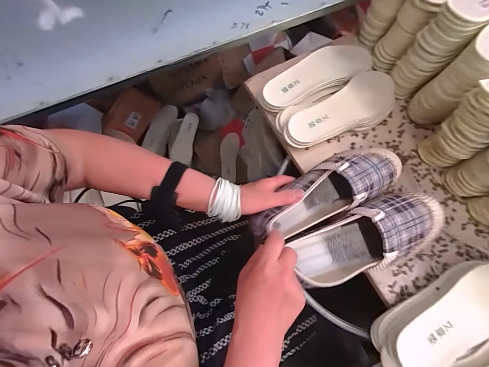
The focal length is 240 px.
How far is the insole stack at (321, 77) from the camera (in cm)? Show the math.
Edge pixels: (261, 104), (371, 56)
Physical span across the view ≈ 24.8 cm
Apparent span = √((371 - 261)² + (104 - 56)²) = 120 px
Distance = focal length × physical span / apparent span = 240 × 24.8 / 120 = 49.6 cm
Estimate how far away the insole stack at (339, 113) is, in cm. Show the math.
Edge pixels: (290, 145), (393, 81)
Physical span across the view ≈ 24.6 cm
Apparent span = √((393 - 290)² + (145 - 81)²) = 121 px
Distance = focal length × physical span / apparent span = 240 × 24.6 / 121 = 48.8 cm
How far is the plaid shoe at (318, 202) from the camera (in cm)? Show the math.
Edge pixels: (252, 233), (395, 154)
Physical span across the view ≈ 25.1 cm
Apparent span = √((395 - 252)² + (233 - 154)²) = 163 px
Distance = focal length × physical span / apparent span = 240 × 25.1 / 163 = 37.0 cm
